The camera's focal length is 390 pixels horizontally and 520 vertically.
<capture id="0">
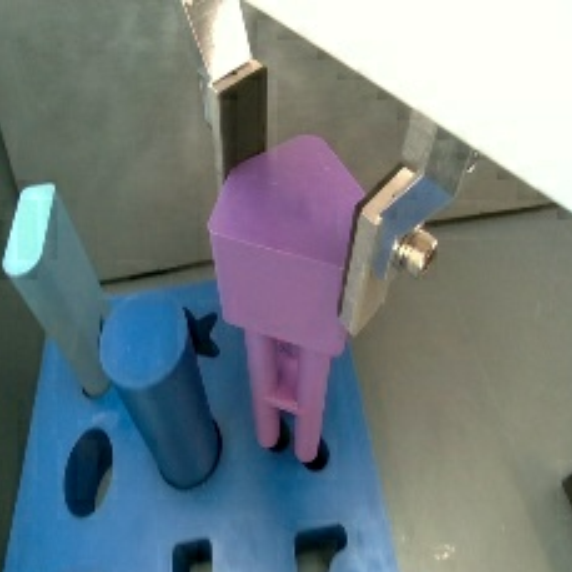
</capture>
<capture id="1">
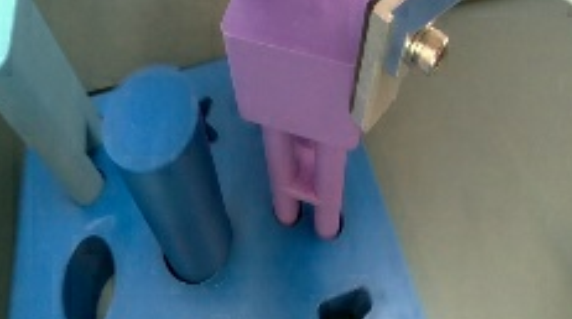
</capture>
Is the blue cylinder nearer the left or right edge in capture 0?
Left
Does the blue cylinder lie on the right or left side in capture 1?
Left
